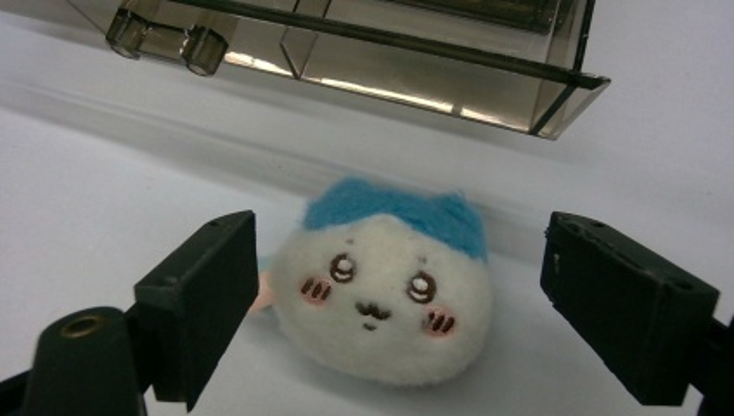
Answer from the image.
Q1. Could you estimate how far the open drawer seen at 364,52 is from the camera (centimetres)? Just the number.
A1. 9.2

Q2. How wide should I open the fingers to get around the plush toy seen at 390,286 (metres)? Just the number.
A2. 0.061

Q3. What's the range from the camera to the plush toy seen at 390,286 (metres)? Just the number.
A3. 0.093

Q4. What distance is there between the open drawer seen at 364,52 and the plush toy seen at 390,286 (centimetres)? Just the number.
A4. 5.8

